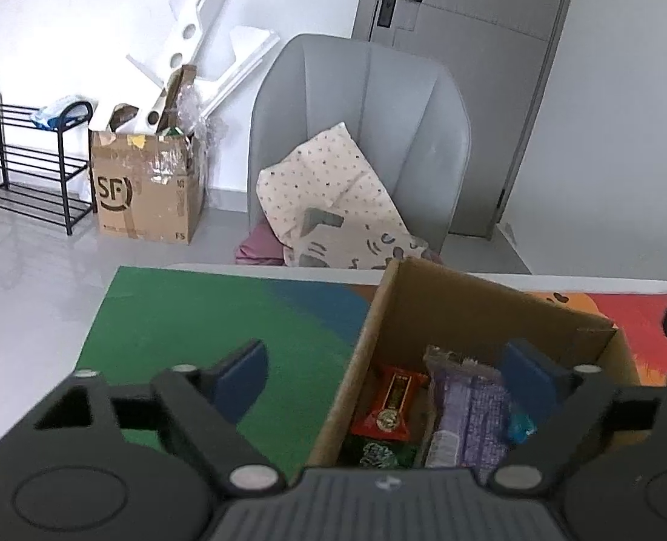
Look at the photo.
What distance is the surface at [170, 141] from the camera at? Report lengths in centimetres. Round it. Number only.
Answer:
142
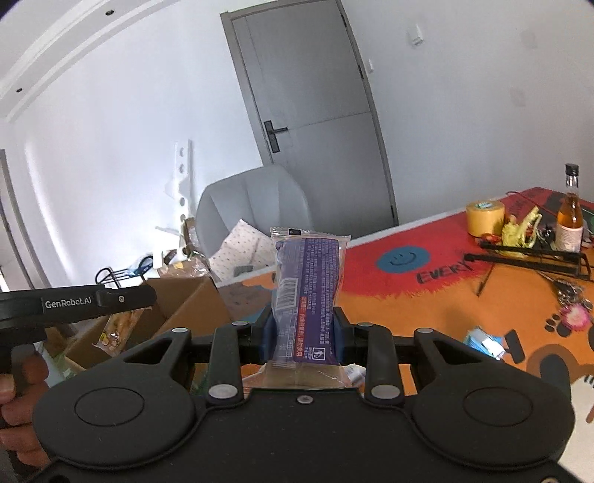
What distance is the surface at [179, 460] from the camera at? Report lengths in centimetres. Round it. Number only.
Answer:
3
